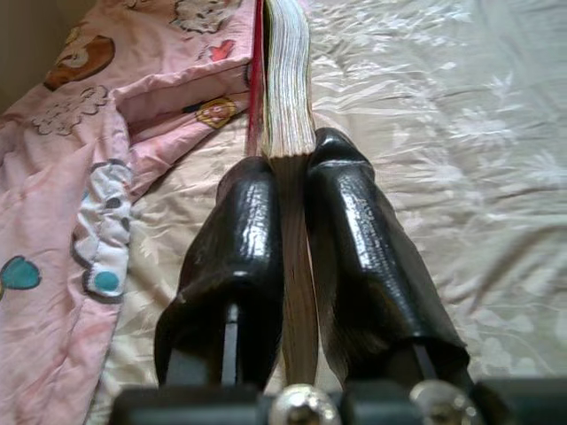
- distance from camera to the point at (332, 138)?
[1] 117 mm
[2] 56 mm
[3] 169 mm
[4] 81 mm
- 4
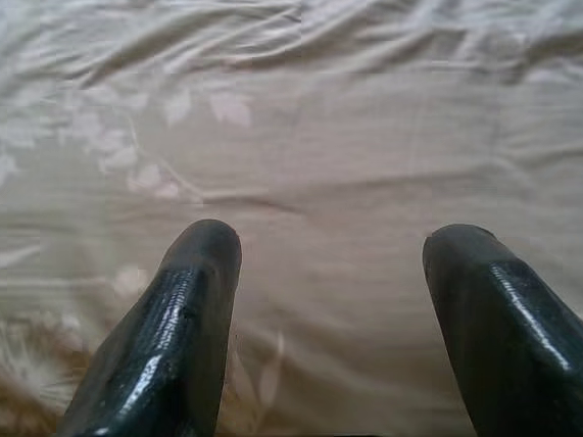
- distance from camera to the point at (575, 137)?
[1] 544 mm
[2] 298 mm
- 2
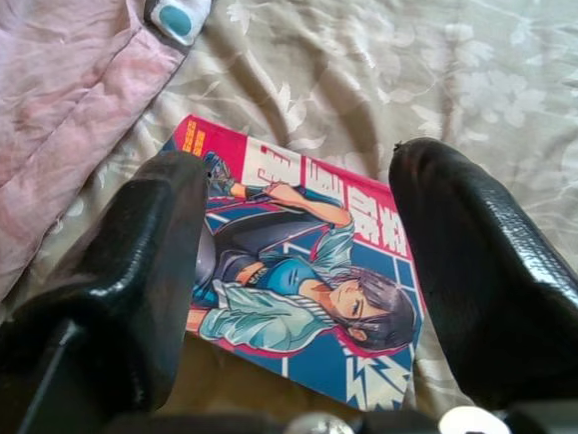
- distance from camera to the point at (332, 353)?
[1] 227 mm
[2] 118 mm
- 1
